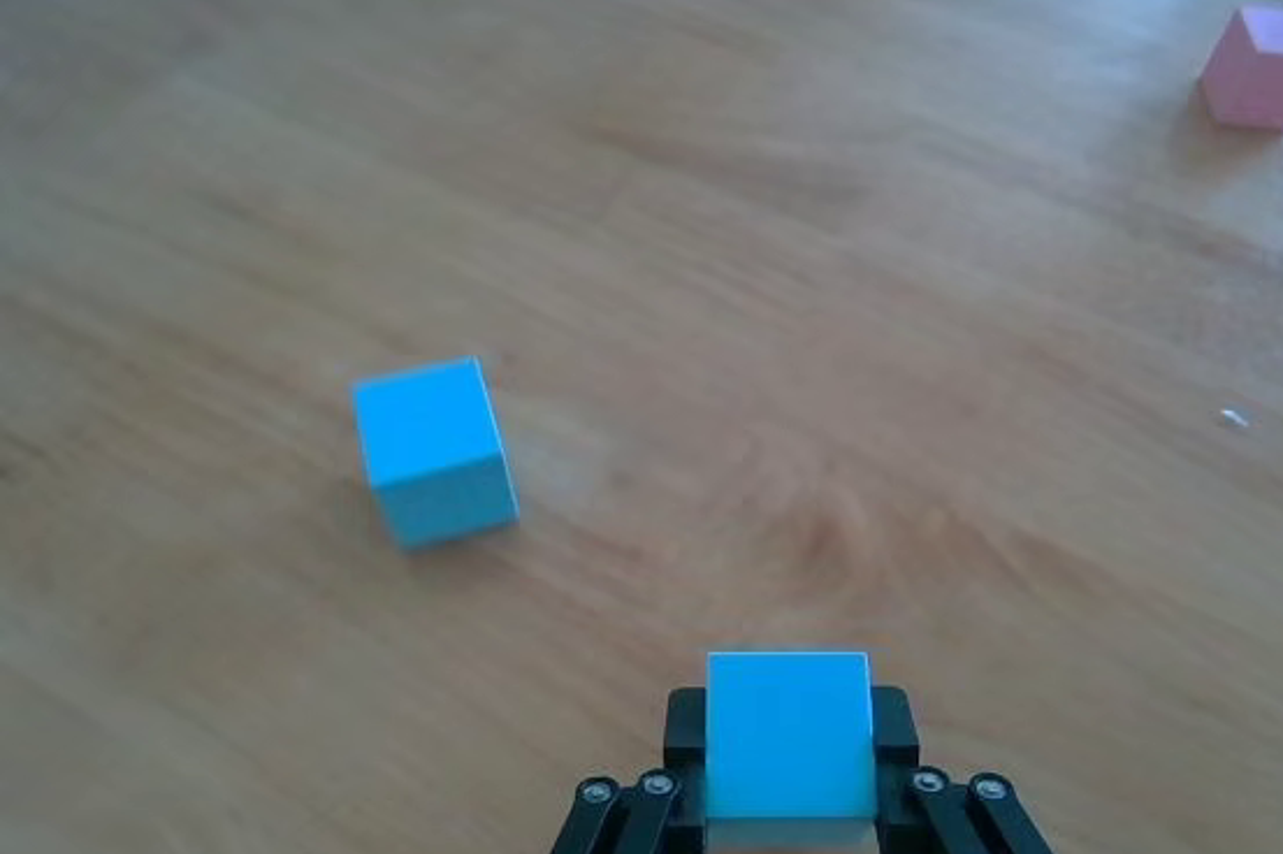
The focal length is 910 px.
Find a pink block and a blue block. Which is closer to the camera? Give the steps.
Pink block: at (1265, 70), depth: about 32.8 cm
Blue block: at (430, 432), depth: about 20.8 cm
Compare the depths: 20.8 < 32.8
Closer: blue block
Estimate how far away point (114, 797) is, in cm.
18.8
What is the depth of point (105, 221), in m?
0.279
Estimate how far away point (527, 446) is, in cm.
24.4
